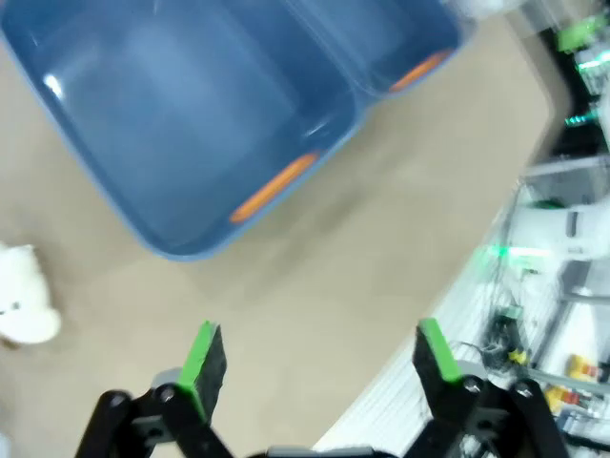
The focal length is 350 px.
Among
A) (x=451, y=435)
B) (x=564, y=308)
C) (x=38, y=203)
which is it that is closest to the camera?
(x=451, y=435)

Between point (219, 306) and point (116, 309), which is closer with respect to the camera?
point (116, 309)

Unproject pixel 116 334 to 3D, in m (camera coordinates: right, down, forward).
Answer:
(-0.165, 0.088, 0.265)

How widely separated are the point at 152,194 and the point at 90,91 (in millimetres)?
118

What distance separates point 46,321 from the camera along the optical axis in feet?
0.772

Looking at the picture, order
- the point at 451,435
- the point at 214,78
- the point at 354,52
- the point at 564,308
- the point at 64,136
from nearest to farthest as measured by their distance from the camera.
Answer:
the point at 451,435, the point at 64,136, the point at 214,78, the point at 354,52, the point at 564,308

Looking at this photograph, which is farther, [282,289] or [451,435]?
[282,289]

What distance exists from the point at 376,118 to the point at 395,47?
110mm

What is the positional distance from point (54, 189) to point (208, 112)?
0.159 metres

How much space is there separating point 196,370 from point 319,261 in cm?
25.6

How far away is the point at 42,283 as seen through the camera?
23.8 centimetres

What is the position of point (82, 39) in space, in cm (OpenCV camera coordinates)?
(-21.5, -18.9, 24.7)

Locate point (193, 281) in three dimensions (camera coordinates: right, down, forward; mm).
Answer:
(-99, 42, 298)

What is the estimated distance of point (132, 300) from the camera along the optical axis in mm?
274

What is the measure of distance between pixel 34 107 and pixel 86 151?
0.083 metres

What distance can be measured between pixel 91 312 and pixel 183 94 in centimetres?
21.4

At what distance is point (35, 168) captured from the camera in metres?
0.239

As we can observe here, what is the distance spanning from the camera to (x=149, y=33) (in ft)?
0.902

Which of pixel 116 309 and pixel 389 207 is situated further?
pixel 389 207

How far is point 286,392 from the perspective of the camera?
330 mm

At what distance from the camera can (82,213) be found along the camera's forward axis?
0.258 meters

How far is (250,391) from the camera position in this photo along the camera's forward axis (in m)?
0.314

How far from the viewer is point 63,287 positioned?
9.72 inches
